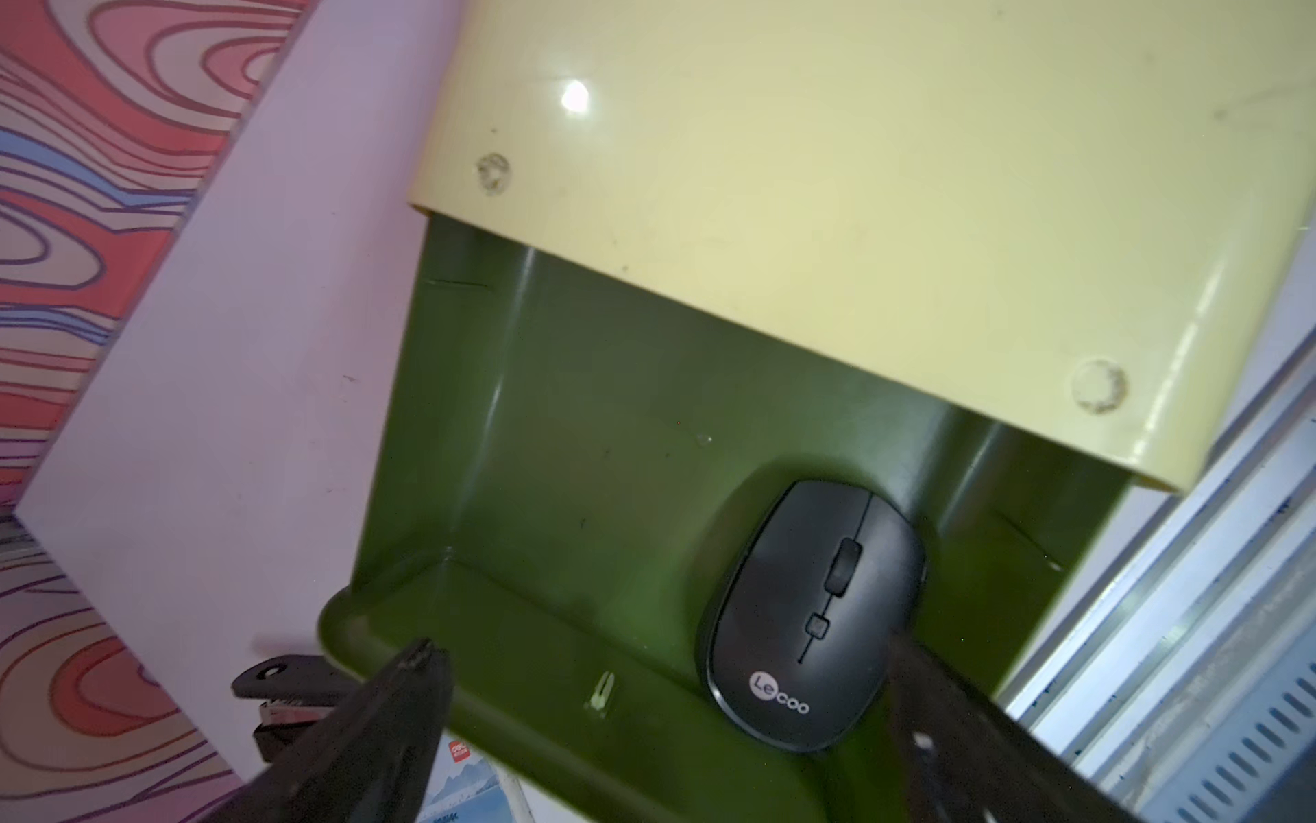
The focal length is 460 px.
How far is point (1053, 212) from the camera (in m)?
0.091
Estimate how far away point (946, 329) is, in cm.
9.4
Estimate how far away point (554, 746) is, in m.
0.143
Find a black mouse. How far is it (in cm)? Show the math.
Position in the image: (815, 598)
Endpoints: (743, 729), (885, 501)
Span in pixels = √((885 − 743)² + (729 − 501)²) = 269 px
True span ≈ 8.7 cm
Distance from the camera = focal length × true span ÷ span in pixels = 460 × 8.7 ÷ 269 = 14.9 cm
